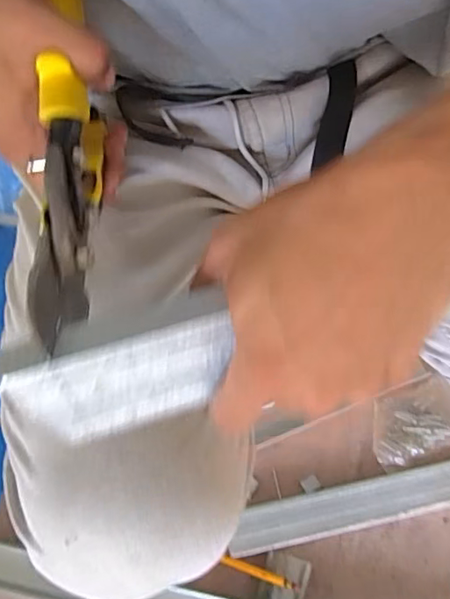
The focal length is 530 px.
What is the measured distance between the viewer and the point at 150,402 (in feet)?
0.757

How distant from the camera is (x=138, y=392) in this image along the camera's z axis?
22.4 centimetres

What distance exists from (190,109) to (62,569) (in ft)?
1.021

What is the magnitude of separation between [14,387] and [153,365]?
50 mm

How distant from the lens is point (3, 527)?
71.3cm

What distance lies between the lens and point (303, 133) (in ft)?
1.366

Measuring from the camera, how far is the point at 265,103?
0.395 metres

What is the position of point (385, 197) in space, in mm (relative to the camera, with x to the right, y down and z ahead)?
(56, -35, 176)

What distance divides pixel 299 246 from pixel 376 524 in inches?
20.90

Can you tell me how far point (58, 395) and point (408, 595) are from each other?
0.546m

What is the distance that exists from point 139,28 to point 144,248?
0.440 ft

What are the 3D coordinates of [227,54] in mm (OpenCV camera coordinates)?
(4, -162, 353)

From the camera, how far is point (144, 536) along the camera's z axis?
0.873 ft

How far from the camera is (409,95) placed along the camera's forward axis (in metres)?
0.397

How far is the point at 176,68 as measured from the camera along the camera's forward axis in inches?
15.15

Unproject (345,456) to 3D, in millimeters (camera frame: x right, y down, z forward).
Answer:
(159, 204, 666)

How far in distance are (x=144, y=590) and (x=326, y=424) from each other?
0.441m

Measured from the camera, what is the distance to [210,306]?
22.4 cm
